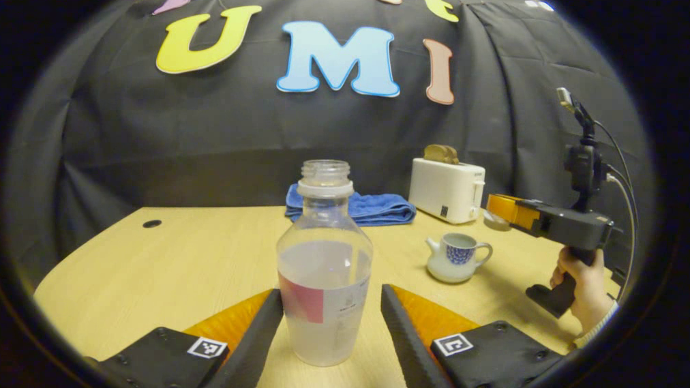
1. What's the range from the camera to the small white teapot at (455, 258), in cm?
About 28.8 cm.
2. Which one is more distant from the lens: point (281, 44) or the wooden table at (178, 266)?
It's point (281, 44).
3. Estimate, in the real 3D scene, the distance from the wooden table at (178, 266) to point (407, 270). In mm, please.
Close to 415 mm.
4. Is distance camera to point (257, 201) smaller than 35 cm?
No
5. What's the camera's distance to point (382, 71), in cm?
The camera is 56.7 cm from point (382, 71).
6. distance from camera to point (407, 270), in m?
0.346 m or so.
